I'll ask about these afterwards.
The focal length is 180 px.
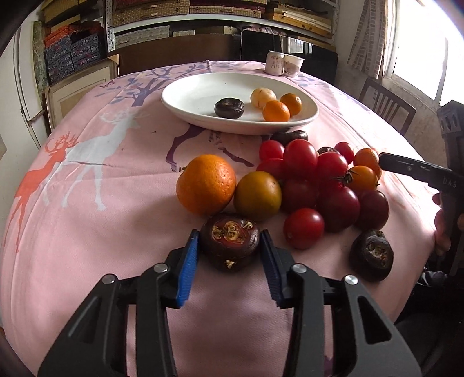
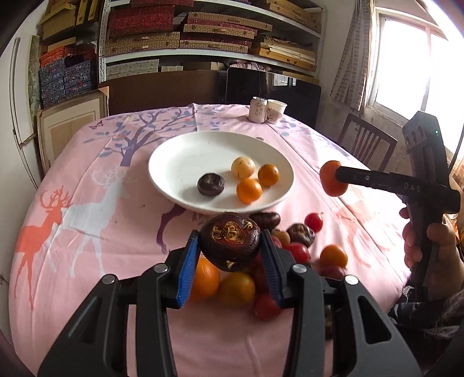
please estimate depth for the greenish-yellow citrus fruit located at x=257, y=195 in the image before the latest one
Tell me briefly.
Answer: 0.119m.
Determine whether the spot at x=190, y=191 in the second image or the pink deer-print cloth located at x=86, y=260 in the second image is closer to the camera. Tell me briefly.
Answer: The pink deer-print cloth located at x=86, y=260 in the second image.
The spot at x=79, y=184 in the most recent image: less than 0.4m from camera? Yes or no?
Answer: yes
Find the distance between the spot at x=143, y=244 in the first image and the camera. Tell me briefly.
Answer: Depth: 0.119m.
